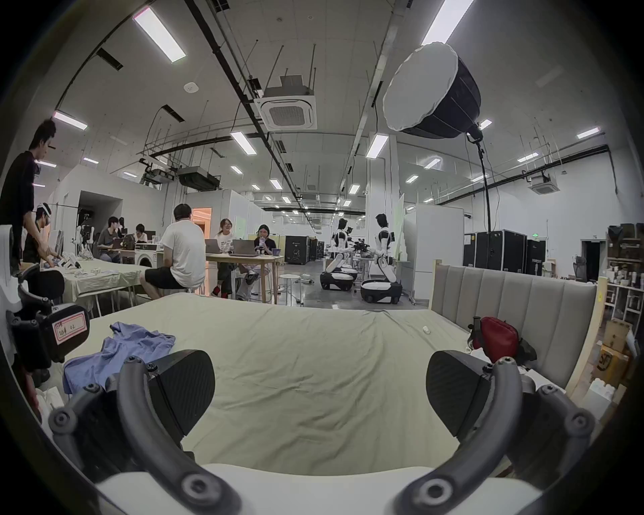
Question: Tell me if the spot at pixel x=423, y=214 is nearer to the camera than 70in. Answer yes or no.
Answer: No

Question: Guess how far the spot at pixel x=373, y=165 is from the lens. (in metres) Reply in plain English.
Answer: The spot at pixel x=373, y=165 is at a depth of 5.981m.

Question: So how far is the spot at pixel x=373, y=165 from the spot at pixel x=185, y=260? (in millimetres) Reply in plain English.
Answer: The spot at pixel x=373, y=165 and the spot at pixel x=185, y=260 sit about 6322mm from each other.

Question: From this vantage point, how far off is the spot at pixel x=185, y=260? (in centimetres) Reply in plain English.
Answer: Measured from the camera, the spot at pixel x=185, y=260 is 149.1cm away.

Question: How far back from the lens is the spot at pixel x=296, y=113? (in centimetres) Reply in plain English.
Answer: Seen from the camera, the spot at pixel x=296, y=113 lies at a depth of 271.8cm.

